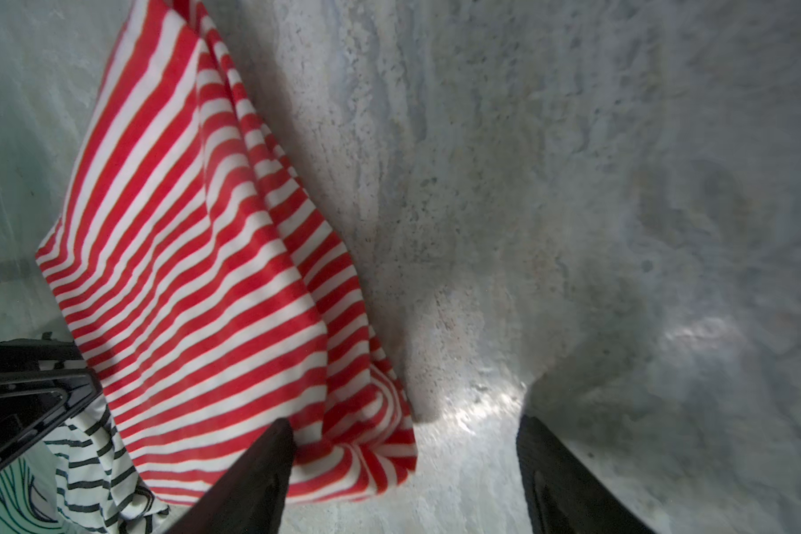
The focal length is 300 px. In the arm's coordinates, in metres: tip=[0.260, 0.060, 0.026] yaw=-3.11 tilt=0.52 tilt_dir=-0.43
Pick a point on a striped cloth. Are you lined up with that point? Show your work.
Striped cloth: at (196, 264)
Where the gripper would land: (426, 390)
Error right in the picture ≈ -0.097 m
Error up in the picture ≈ 0.040 m
Picture right, in the arm's axes = (cos(yaw), sin(yaw)) = (cos(-3.11), sin(-3.11)) = (-1.000, -0.032)
Picture up, in the arm's axes = (-sin(yaw), cos(yaw)) = (0.032, -1.000)
Move = error right × picture right + error up × picture up = -0.097 × (-1.000, -0.032) + 0.040 × (0.032, -1.000) = (0.098, -0.037) m
Goal = tip + move = (0.260, 0.060) + (0.098, -0.037) = (0.358, 0.023) m
Distance to move = √(0.098² + (-0.037)²) = 0.105 m
Lined up (within 0.02 m)? 0.105 ≥ 0.02, so no
